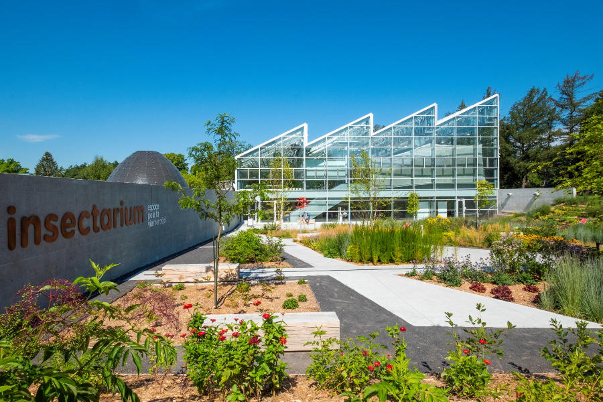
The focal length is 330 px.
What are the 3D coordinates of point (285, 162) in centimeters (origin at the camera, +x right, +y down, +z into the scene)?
(-122, -299, 2581)

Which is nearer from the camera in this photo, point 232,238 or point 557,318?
point 557,318

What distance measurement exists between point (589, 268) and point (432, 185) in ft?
72.9

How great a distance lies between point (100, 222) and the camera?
7719mm

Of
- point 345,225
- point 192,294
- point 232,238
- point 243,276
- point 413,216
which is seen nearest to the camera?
point 192,294

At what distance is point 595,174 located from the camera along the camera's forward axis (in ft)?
20.1

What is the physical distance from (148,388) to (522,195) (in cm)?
3538

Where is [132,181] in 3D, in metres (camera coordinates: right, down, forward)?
(-8.49, -1.00, 16.75)

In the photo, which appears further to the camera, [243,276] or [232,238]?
[232,238]

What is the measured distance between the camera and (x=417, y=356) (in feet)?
13.2

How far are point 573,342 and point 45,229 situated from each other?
8.41m

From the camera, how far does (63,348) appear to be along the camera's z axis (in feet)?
8.38

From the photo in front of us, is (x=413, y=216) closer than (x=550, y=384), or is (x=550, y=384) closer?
(x=550, y=384)

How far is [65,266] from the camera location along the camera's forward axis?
643cm

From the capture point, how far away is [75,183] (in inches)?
269

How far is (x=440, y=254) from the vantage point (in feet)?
34.1

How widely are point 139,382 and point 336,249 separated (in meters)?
8.77

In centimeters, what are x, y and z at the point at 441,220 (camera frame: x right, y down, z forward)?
(743, 105, 1761)

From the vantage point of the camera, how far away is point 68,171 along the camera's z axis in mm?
64938

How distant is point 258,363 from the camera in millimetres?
2855

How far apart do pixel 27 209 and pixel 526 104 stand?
2129 inches

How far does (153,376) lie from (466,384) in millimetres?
3070

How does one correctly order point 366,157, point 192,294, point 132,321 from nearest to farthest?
point 132,321 < point 192,294 < point 366,157
